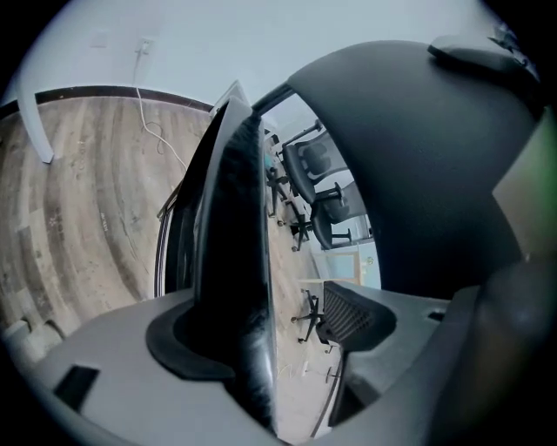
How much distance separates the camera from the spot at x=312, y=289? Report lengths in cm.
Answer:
Estimated at 183.9cm.
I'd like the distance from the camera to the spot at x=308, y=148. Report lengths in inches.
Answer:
Approximately 49.3in.
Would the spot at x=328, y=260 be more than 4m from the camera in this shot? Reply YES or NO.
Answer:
NO.
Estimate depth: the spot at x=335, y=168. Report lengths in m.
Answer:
Somewhere near 1.327m.
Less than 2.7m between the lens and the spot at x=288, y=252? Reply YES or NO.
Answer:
YES.
